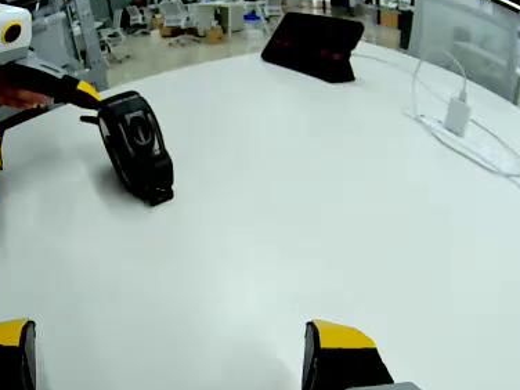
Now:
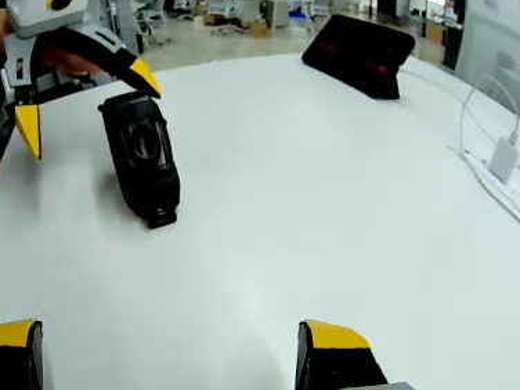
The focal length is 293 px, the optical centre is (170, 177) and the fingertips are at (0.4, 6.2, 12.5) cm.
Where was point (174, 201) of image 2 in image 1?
[169, 181]
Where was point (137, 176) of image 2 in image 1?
[136, 161]
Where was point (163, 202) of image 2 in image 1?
[160, 183]
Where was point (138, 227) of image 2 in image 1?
[141, 207]
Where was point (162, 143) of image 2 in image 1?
[155, 131]
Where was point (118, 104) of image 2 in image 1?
[111, 103]
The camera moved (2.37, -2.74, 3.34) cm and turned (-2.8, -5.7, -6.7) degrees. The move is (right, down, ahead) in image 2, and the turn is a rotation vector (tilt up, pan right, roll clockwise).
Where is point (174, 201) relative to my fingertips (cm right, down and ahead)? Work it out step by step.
In image 1: (169, 181)
Lens distortion: small
Corrected for the turn = (169, 181) rotated by (2.8, 5.7, 6.7) degrees = (199, 168)
Parallax in y = 168 - 201 = -33 px
Pixels from centre = 168 - 177 = -9 px
Depth = (focal length × move down - pixels from centre × move ahead) / parallax = (293 × (-2.74) - (-9) × 3.34) / (-33) = (-802.82 - (-30.06)) / (-33) = -772.76 / (-33) = 23.4 cm
Right of the camera = (x - centre x) × depth / focal length = (174 - 170) × 23.4 / 293 = 0.3 cm
Down from the camera = (y - centre y) × depth / focal length = (201 - 177) × 23.4 / 293 = 1.9 cm
Offset = (right, down, depth) - fingertips = (0.3, 1.9, 23.4) - (0.4, 6.2, 12.5) = (-0.1, -4.3, 10.9) cm
Between the fingers? no
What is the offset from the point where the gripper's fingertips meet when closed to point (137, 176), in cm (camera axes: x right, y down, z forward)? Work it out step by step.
In image 1: (136, 161)
Lens distortion: small
Corrected for the turn = (136, 161) rotated by (2.8, 5.7, 6.7) degrees = (168, 145)
Parallax in x = 168 - 137 = 31 px
Pixels from centre = 168 - 170 = -2 px
Depth = (focal length × move right - pixels from centre × move ahead) / parallax = (293 × 2.37 - (-2) × 3.34) / 31 = (694.41 - (-6.68)) / 31 = 701.09 / 31 = 22.6 cm
Right of the camera = (x - centre x) × depth / focal length = (137 - 170) × 22.6 / 293 = -2.5 cm
Down from the camera = (y - centre y) × depth / focal length = (176 - 177) × 22.6 / 293 = -0.1 cm
Offset = (right, down, depth) - fingertips = (-2.5, -0.1, 22.6) - (0.4, 6.2, 12.5) = (-2.9, -6.3, 10.1) cm
Between the fingers? no
